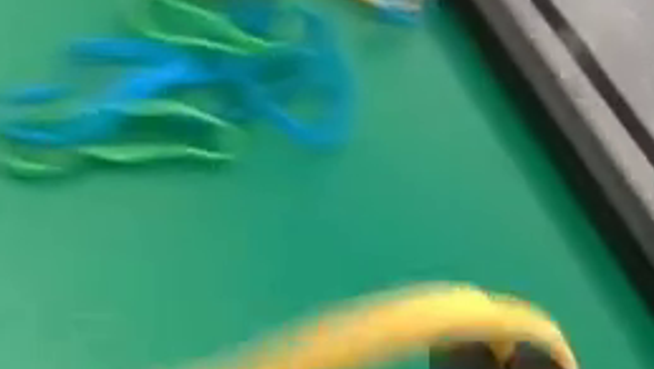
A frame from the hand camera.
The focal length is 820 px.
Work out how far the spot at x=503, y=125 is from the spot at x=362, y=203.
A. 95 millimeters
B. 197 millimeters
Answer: A
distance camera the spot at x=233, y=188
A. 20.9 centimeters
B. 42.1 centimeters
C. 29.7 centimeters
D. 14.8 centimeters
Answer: C
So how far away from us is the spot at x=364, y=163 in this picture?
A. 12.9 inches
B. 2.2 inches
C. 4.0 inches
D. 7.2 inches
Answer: A
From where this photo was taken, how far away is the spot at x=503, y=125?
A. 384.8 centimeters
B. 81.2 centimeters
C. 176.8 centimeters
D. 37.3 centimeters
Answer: D
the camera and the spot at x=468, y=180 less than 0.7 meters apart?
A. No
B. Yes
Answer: B
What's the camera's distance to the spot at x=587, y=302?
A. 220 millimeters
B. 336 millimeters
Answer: B
